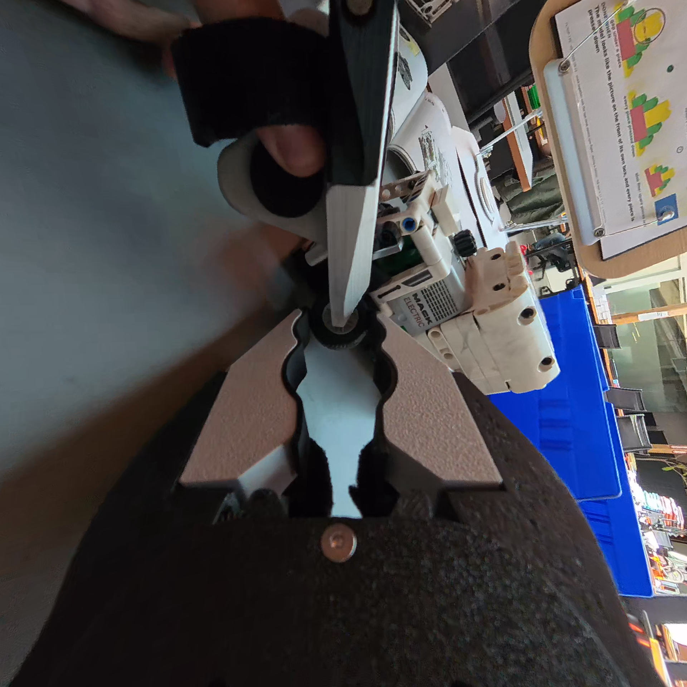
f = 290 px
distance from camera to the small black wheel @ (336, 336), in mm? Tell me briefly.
Close to 141 millimeters.
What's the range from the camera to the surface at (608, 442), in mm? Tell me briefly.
Somewhere near 235 millimeters.
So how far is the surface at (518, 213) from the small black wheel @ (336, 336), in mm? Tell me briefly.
I'd say 3850 millimeters.
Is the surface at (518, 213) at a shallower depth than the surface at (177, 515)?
no
